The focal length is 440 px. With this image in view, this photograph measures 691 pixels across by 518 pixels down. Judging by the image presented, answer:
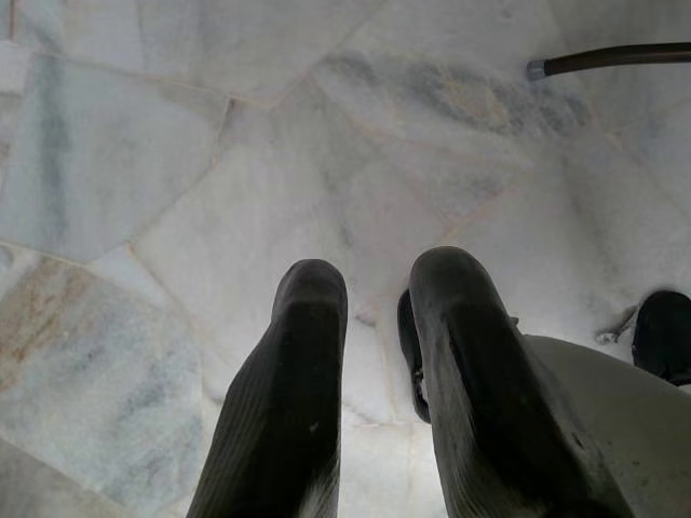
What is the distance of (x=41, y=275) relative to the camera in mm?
697

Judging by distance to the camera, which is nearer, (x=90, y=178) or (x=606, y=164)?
(x=606, y=164)

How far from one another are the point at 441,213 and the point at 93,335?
0.576 meters

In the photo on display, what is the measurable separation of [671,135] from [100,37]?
2.828ft

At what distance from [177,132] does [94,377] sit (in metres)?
0.411

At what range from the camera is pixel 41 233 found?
695mm

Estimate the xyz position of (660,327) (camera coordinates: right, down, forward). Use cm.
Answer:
(42.7, 9.5, 60.5)

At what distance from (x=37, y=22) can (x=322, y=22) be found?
0.464m

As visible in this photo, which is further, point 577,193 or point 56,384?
point 56,384

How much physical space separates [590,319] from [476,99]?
1.158 ft

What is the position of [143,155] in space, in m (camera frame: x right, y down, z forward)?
(-0.326, -0.160, 0.674)

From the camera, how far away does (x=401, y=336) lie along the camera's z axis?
0.638 meters

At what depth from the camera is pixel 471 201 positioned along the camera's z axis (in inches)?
24.74

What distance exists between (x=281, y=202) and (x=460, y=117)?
289 millimetres

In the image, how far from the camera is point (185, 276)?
0.671m

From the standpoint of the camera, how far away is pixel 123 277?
2.238 feet

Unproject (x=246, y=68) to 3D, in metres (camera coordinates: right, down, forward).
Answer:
(-0.159, -0.287, 0.654)

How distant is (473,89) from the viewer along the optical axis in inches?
24.61

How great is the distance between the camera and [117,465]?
69.3cm

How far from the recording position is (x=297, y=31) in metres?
0.646
